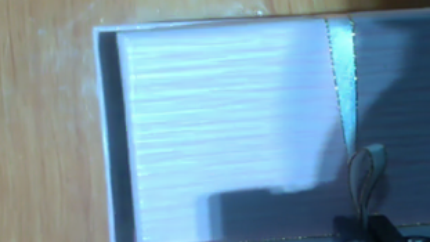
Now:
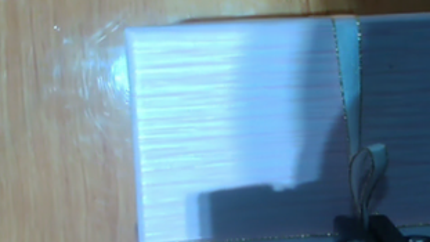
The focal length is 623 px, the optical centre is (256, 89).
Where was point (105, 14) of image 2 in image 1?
[78, 6]
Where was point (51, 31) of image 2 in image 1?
[27, 22]
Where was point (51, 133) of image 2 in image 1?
[28, 118]
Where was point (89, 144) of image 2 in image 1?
[63, 129]
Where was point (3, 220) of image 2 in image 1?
out of view
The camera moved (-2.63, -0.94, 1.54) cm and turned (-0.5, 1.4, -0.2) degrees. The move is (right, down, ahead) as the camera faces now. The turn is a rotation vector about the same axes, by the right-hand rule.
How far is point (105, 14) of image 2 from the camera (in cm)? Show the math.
Match in image 1: (78, 6)
Lens distortion: small
With the camera's turn undone = (78, 6) rotated by (0.5, -1.4, 0.2) degrees = (61, -1)
Parallax in x = 61 - 105 = -44 px
Pixels from centre = 61 - 256 = -195 px
Depth = (focal length · move right - pixels from centre · move ahead) / parallax = (623 · (-2.63) - (-195) · 1.54) / (-44) = (-1638.49 - (-300.3)) / (-44) = -1338.19 / (-44) = 30.4 cm
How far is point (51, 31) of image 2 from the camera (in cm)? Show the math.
Match in image 1: (27, 22)
Lens distortion: small
With the camera's turn undone = (27, 22) rotated by (0.5, -1.4, 0.2) degrees = (10, 15)
Parallax in x = 10 - 51 = -41 px
Pixels from centre = 10 - 256 = -246 px
Depth = (focal length · move right - pixels from centre · move ahead) / parallax = (623 · (-2.63) - (-246) · 1.54) / (-41) = (-1638.49 - (-378.84)) / (-41) = -1259.65 / (-41) = 30.7 cm
